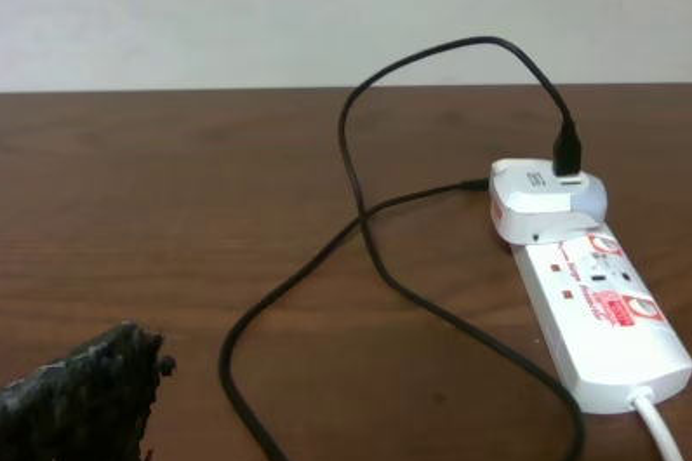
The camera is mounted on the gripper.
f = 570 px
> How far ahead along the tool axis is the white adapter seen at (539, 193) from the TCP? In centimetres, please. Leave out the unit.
23.3
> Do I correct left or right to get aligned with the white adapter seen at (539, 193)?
right
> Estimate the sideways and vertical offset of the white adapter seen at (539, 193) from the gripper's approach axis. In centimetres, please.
right 6.9, down 8.5
